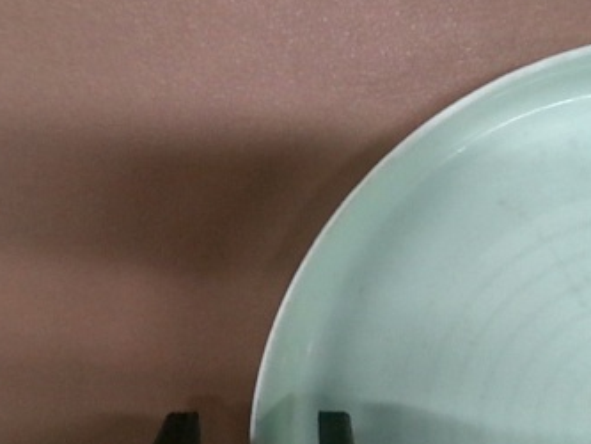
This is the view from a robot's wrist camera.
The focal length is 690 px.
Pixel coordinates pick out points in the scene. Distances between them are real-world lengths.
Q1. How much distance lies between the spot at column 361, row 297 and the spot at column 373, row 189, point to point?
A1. about 27 millimetres

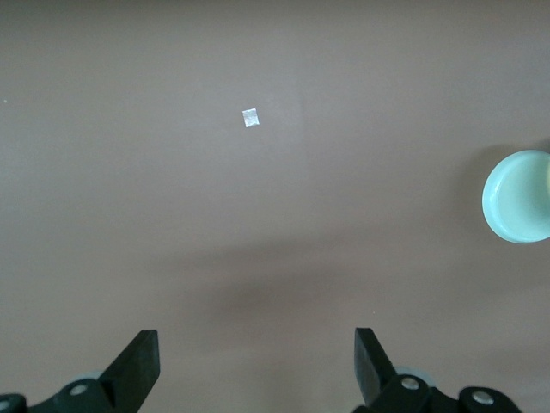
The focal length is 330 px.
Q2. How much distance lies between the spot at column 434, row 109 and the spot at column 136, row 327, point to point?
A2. about 697 millimetres

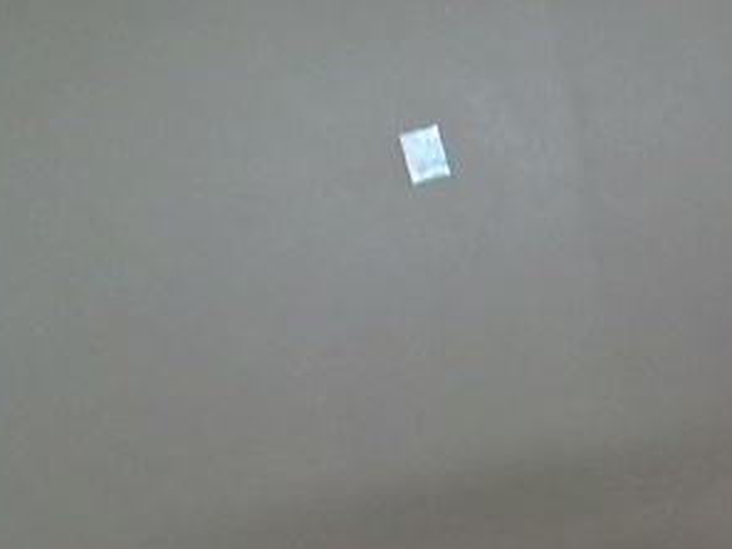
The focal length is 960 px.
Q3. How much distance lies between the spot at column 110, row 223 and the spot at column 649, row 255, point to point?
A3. about 328 millimetres

